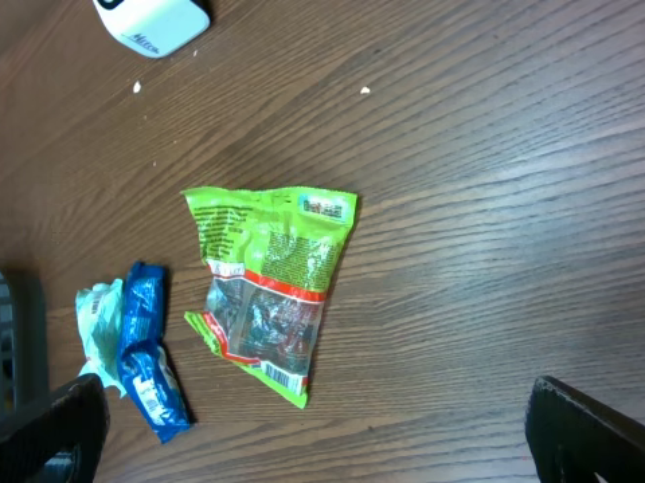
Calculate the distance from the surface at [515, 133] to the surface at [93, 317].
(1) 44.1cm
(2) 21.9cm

1

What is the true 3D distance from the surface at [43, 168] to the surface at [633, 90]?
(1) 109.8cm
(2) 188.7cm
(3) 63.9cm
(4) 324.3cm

3

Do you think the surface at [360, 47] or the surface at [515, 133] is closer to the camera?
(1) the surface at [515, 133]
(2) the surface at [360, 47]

1

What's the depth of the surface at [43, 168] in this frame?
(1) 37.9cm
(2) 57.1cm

2

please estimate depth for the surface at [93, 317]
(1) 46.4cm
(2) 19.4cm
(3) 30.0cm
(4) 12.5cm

1

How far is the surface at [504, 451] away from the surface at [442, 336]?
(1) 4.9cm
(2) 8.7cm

2

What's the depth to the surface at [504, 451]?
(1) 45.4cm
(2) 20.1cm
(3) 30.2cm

3

